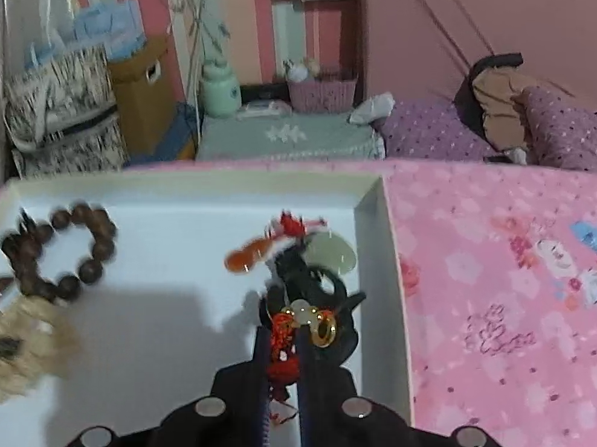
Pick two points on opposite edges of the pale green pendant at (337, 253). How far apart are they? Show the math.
Real span ≈ 3.4 cm
Endpoints: (306, 242), (356, 260)
Span in the image = sqrt((356 - 306)^2 + (260 - 242)^2) = 53 px
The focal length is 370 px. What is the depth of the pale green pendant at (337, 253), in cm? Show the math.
Distance = focal length * real span / span in the image = 370 * 3.4 / 53 = 23.7 cm
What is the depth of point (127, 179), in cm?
27.3
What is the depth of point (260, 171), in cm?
26.0
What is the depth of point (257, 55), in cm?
99.2
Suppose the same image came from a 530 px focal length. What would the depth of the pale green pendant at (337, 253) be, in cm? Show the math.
Distance = focal length * real span / span in the image = 530 * 3.4 / 53 = 34.0 cm
